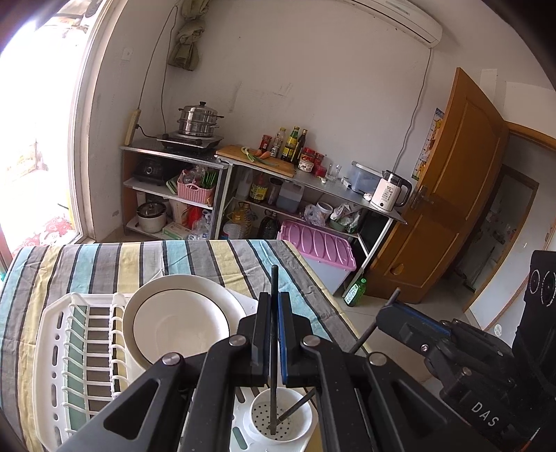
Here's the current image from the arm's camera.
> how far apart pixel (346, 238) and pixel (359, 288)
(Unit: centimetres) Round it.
About 41 centimetres.
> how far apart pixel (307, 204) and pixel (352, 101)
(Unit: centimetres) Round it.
About 87 centimetres.
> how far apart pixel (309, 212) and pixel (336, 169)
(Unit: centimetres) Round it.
About 37 centimetres.
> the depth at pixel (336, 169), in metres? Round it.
About 1.37 metres.
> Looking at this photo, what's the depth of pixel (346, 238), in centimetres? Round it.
About 159 centimetres.
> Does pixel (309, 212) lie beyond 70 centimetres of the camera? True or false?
True.
